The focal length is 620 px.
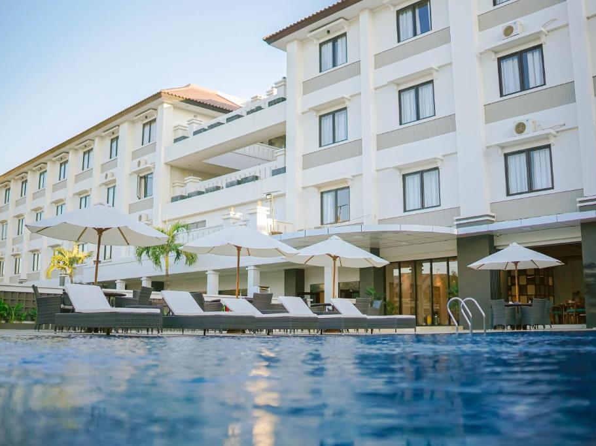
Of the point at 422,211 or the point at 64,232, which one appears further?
the point at 422,211

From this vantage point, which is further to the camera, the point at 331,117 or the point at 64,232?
the point at 331,117

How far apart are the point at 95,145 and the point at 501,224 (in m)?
28.7

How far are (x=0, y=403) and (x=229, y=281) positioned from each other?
28821 mm

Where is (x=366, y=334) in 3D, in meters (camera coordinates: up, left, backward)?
(-2.44, -1.49, -13.47)

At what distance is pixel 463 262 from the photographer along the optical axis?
2137cm

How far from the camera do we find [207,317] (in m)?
12.0

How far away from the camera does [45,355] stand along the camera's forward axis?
5.29m

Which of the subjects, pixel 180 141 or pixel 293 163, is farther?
pixel 180 141

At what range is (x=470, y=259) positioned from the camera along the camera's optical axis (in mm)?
21200

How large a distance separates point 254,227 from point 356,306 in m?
8.16

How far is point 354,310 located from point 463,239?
278 inches

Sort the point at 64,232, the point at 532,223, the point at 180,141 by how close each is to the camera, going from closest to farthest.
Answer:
the point at 64,232
the point at 532,223
the point at 180,141

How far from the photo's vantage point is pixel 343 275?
2587 centimetres

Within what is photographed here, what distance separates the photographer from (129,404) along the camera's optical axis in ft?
8.52

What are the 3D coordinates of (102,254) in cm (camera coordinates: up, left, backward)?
(-196, 1223, -3854)

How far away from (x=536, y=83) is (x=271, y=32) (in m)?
12.5

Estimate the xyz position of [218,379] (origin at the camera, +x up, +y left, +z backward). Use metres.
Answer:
(-0.90, 0.46, -3.56)

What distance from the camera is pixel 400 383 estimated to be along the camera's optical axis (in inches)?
131

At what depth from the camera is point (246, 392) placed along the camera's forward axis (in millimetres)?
3018

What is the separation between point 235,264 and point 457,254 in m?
10.1

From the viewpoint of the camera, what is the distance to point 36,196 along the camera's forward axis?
154 ft

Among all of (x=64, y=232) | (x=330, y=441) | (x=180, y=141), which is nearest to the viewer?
(x=330, y=441)
